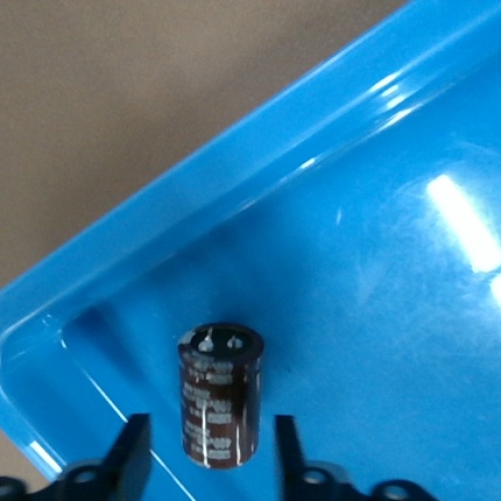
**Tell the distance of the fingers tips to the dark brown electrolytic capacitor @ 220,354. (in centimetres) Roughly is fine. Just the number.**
5

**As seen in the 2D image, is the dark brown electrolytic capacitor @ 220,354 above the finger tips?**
yes

